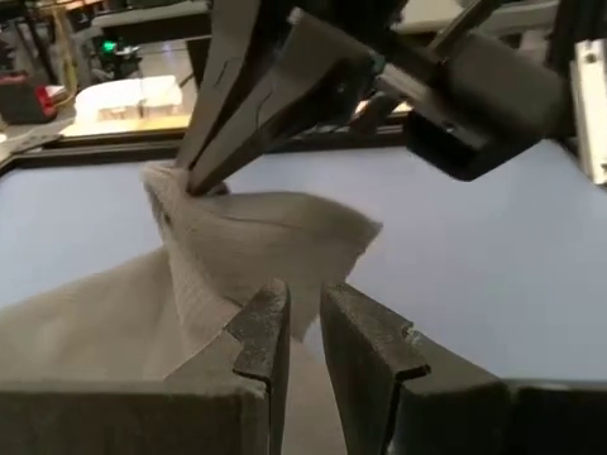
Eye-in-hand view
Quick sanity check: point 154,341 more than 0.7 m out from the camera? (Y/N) N
